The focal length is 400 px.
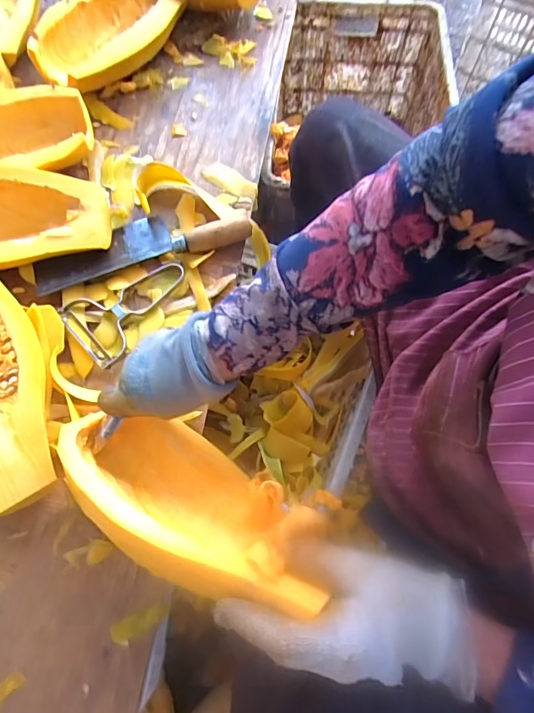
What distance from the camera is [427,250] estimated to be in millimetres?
269

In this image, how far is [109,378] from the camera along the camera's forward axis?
46.3 centimetres

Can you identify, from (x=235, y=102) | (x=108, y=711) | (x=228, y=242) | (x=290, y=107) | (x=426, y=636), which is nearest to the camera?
(x=426, y=636)

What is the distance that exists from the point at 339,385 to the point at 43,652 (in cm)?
46.8

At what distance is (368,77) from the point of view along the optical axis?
3.282 ft

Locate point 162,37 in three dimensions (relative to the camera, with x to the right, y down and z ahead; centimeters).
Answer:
(-16.6, -50.6, 63.6)

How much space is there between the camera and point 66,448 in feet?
1.19

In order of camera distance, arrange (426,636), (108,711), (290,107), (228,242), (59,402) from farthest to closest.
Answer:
(290,107) > (228,242) > (59,402) > (108,711) > (426,636)

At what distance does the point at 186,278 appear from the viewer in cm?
50.2

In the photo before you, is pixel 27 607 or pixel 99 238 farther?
pixel 99 238

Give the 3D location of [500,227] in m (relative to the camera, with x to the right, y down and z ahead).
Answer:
(0.137, -0.076, 0.235)

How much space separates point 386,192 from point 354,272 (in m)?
0.06

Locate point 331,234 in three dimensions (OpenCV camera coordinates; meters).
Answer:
(0.047, -0.088, 0.290)

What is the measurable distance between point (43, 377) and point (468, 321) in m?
0.42

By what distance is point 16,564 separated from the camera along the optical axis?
39.5cm

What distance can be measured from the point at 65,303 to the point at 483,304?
1.473 ft

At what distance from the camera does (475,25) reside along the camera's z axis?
918 millimetres

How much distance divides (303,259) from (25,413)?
0.31 metres

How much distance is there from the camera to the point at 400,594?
0.924 ft

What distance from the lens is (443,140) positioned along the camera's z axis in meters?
0.24

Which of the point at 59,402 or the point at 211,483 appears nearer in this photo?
the point at 211,483

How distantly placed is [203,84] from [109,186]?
0.24m

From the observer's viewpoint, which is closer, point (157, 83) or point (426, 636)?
point (426, 636)
